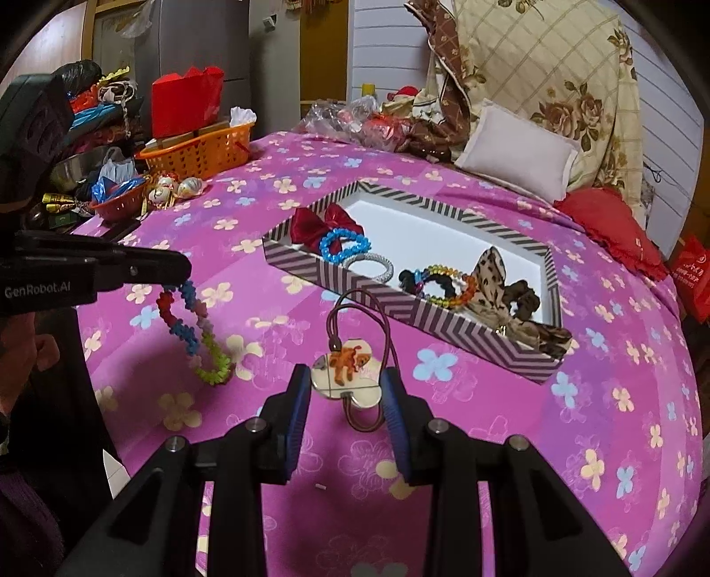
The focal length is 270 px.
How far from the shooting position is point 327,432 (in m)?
0.176

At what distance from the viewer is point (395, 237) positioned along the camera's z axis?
359 mm

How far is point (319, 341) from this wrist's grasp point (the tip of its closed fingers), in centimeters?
10.6

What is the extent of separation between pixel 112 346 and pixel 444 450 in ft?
1.037

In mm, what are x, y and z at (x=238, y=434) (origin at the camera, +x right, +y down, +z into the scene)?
(-32, 40, 72)

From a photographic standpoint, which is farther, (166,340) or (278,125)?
(278,125)

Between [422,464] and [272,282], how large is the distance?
0.836 ft

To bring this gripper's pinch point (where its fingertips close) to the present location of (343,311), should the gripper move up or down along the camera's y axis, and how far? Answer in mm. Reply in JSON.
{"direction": "up", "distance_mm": 29}

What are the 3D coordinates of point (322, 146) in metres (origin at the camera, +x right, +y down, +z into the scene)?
(-0.067, -0.509, 0.777)

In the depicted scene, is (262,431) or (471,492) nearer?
(471,492)

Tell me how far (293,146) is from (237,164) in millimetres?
210

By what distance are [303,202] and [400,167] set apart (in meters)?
0.324

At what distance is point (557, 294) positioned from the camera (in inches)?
9.28

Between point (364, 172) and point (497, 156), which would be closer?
point (364, 172)

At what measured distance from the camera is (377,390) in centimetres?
12.1

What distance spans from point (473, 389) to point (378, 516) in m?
0.126

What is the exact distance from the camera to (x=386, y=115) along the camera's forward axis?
909 mm

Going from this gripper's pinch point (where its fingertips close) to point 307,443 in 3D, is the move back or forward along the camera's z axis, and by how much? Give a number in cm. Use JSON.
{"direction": "forward", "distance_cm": 4.0}

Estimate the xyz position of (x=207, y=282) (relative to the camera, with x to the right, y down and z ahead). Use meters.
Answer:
(-0.159, -0.024, 0.288)

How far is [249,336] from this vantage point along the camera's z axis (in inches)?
9.29

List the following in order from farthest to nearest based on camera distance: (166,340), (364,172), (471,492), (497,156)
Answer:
(497,156)
(364,172)
(166,340)
(471,492)

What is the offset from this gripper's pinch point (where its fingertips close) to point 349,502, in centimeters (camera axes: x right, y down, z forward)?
(0.3, 9.1, 1.0)

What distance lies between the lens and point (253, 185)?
1.597 ft

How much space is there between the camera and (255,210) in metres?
0.422

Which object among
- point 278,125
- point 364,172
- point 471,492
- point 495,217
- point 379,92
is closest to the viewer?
point 471,492

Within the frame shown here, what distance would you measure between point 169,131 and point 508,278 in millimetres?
755

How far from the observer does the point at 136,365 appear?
201 millimetres
